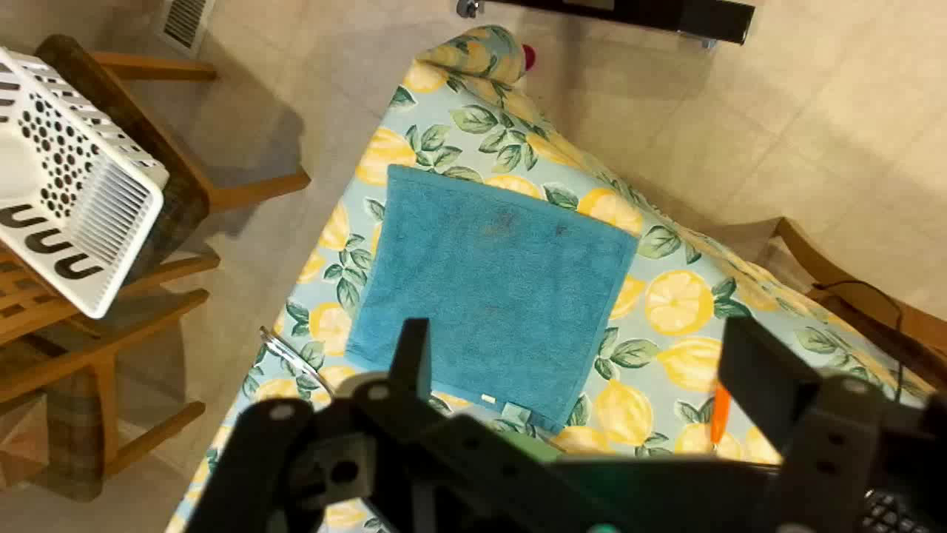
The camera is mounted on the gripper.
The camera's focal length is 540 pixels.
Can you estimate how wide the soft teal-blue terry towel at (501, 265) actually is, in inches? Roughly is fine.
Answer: approx. 12in
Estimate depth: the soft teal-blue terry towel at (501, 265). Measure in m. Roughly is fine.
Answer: approx. 0.66m
